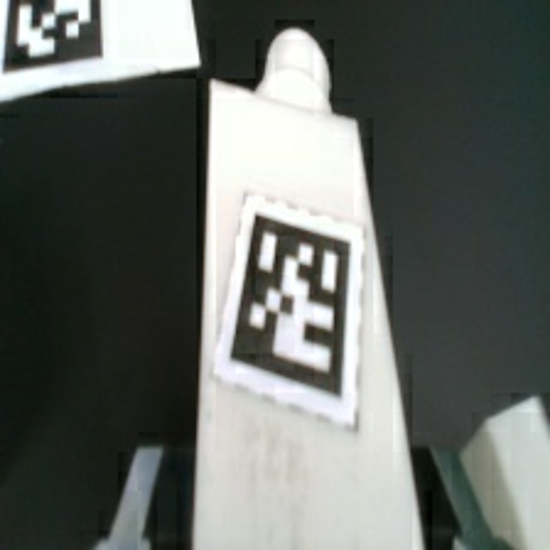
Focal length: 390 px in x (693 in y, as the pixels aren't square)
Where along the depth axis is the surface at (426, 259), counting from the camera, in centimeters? From where the picture was taken, the surface at (426, 259) is about 17.7 centimetres away.
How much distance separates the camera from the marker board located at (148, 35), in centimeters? From the lens, the marker board located at (148, 35) is about 20.9 centimetres away.
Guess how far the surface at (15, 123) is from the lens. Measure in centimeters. Relative to the camera, the surface at (15, 123) sits at a depth of 18.3 centimetres.
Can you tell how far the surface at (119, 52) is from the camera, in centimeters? In camera coordinates, the surface at (119, 52) has a depth of 20.3 centimetres.
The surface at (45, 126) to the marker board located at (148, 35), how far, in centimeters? The real-world distance between the surface at (45, 126) and the marker board located at (148, 35) is approximately 5.8 centimetres.
